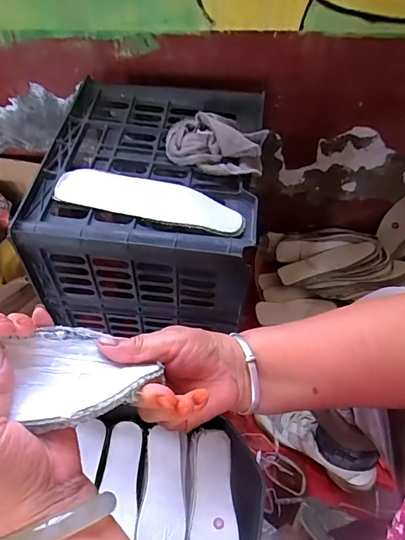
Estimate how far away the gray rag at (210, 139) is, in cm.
52.5
